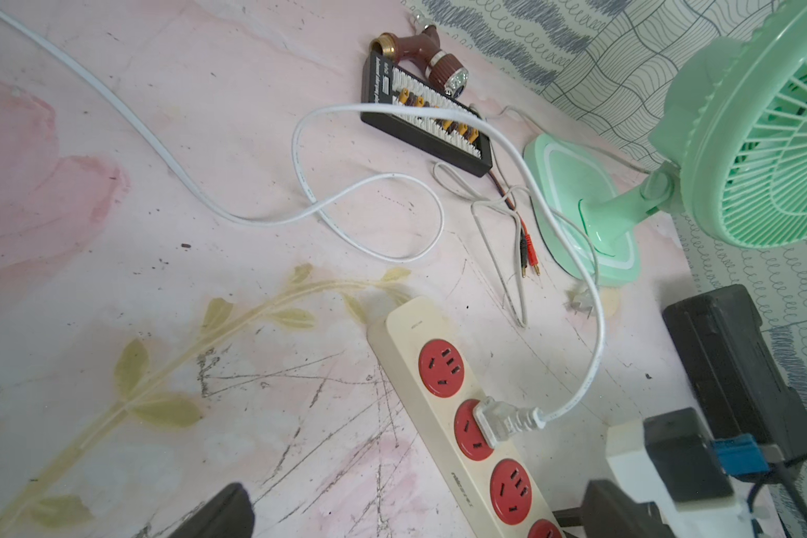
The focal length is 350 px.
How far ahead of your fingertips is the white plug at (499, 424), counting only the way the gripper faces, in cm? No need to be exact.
Estimated 11 centimetres.

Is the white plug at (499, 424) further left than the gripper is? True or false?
false

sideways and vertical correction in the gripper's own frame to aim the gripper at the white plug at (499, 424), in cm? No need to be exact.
You'd move 5 centimetres to the right and 8 centimetres down.

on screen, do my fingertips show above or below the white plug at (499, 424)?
The fingertips appear below the white plug at (499, 424) in the 2D image.

